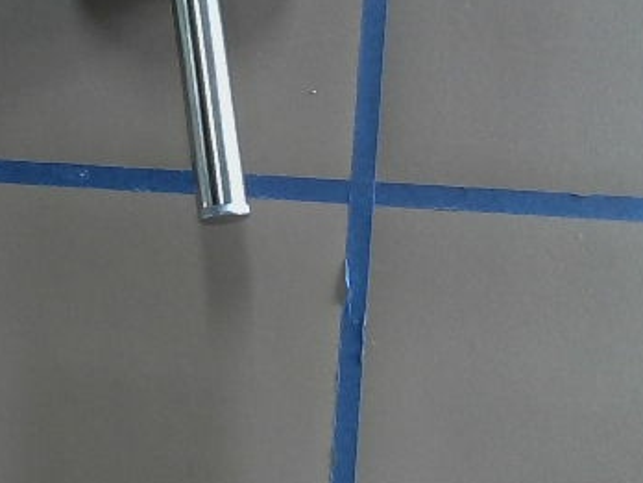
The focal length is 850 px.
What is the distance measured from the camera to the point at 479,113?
14.29 inches

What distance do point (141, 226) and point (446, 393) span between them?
5.72 inches

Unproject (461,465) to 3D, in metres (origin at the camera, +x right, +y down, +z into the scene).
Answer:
(0.057, 0.092, 0.359)

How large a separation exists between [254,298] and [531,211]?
12.1 centimetres

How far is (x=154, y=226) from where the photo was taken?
35.9 cm

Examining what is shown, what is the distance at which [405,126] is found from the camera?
0.362 m

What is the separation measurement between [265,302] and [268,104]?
84 millimetres

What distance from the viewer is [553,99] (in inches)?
14.32

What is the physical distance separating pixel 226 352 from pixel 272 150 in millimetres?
87

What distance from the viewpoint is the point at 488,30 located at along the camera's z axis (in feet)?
1.194

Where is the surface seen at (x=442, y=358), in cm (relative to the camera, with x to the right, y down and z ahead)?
(5.0, 4.8, 36.0)

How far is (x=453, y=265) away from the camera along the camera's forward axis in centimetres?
36.1

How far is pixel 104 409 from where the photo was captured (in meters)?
0.357

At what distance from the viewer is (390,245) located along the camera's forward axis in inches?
14.21

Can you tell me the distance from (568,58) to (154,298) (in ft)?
0.659

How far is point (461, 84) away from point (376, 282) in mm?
90

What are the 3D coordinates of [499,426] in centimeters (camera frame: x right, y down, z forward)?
(7.3, 7.6, 36.0)

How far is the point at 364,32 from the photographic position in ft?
1.190
